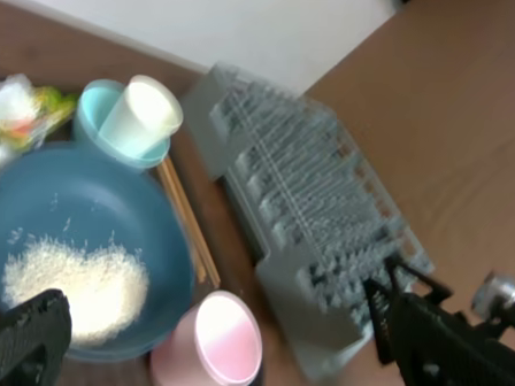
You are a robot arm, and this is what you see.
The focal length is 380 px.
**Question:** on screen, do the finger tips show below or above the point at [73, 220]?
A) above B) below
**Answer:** B) below

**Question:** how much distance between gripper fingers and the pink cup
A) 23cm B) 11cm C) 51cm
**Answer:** A) 23cm

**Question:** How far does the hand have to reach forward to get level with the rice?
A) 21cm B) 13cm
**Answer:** A) 21cm

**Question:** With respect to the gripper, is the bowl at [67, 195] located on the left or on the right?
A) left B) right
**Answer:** A) left

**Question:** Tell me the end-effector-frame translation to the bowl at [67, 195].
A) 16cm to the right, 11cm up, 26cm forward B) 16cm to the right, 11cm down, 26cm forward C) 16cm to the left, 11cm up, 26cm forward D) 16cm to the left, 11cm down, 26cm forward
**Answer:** D) 16cm to the left, 11cm down, 26cm forward

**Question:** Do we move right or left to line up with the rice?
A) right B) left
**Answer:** B) left

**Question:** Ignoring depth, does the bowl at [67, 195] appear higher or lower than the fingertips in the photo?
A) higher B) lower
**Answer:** A) higher

